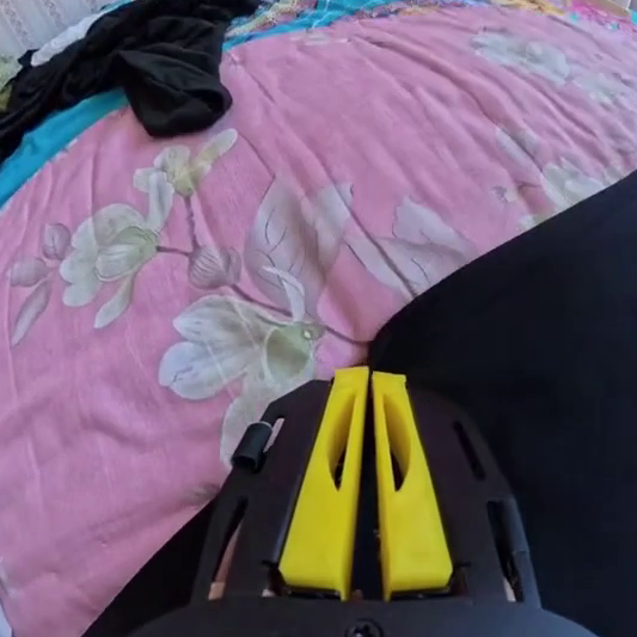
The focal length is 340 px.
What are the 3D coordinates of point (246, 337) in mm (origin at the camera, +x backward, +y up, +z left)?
(-196, -10, 42)

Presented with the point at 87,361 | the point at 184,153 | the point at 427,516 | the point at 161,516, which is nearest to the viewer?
the point at 427,516

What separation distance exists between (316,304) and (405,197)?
99 millimetres

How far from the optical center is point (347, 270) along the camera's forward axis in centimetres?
20.5

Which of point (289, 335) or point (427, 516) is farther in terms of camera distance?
point (289, 335)

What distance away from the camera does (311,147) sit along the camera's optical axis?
0.823 ft

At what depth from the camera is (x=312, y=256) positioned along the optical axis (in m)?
0.211

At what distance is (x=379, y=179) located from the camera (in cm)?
23.0

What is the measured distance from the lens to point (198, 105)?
0.275 meters

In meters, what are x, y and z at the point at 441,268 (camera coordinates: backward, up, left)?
(-0.198, 0.032, -0.075)

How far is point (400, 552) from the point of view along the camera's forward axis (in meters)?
0.057

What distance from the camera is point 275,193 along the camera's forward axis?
9.30 inches

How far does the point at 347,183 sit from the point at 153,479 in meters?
0.227

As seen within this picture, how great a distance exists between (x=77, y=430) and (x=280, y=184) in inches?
8.59

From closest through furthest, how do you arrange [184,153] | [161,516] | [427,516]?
[427,516], [161,516], [184,153]

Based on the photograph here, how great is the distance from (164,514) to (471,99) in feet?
1.307

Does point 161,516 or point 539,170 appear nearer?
point 161,516

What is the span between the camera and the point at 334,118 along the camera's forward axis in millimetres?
263

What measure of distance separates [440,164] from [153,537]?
12.23 inches

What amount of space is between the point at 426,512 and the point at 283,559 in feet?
0.110

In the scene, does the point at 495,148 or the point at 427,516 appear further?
the point at 495,148

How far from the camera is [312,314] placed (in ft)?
0.645

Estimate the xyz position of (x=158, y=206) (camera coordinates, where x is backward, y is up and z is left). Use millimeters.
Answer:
(-250, 91, 128)
